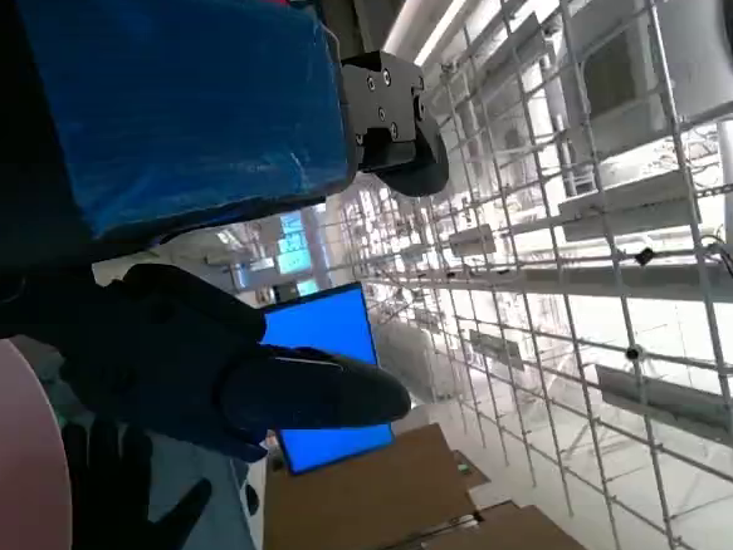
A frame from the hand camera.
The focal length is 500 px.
Camera-to-surface at (504, 531) range? Use m. Return JSON.
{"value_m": 3.63}
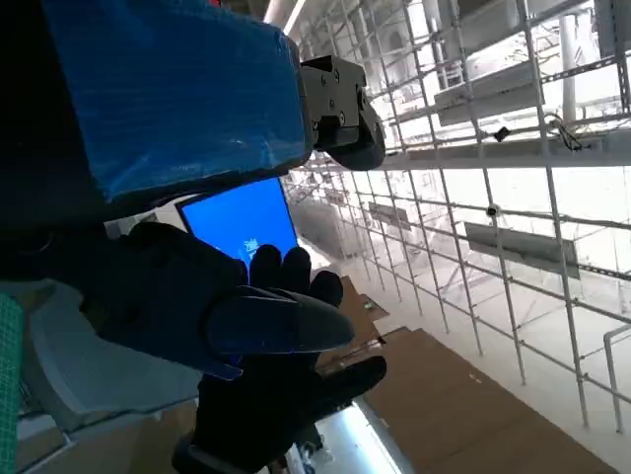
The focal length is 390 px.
Camera-to-surface at (495, 52) range? Use m. Return JSON.
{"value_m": 2.82}
